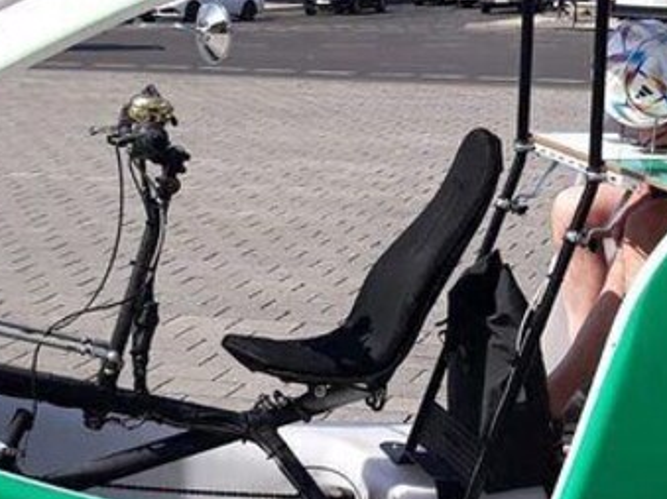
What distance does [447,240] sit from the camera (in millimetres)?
3715

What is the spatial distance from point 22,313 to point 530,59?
3.40 meters

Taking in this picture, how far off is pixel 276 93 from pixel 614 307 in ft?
46.0

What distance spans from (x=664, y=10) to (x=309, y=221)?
2812 centimetres

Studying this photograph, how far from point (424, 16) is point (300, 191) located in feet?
114

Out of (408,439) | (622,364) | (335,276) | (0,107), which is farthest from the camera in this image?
(0,107)

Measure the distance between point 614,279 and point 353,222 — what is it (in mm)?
5508

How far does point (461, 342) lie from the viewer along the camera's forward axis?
3886 mm

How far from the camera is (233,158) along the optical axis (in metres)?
12.3

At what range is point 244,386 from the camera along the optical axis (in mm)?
6017

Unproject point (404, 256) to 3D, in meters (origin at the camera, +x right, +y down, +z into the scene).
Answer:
(0.16, 0.02, 3.88)

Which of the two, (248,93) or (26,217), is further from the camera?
(248,93)

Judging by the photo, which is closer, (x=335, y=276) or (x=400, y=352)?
(x=400, y=352)

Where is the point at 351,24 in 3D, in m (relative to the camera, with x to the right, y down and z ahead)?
(0.42, -5.32, 39.77)

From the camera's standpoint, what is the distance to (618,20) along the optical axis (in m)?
4.34

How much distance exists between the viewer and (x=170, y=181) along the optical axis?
352cm

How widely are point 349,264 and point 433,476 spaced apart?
441cm

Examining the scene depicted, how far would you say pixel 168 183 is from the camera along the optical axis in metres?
3.52

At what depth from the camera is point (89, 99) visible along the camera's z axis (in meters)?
16.4

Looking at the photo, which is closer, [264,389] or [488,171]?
[488,171]

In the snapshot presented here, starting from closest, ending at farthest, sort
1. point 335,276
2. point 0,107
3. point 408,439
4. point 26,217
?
point 408,439 < point 335,276 < point 26,217 < point 0,107

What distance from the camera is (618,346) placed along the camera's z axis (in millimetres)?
3395

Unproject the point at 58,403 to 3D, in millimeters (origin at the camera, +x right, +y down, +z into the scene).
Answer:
(-594, 333, 3633)
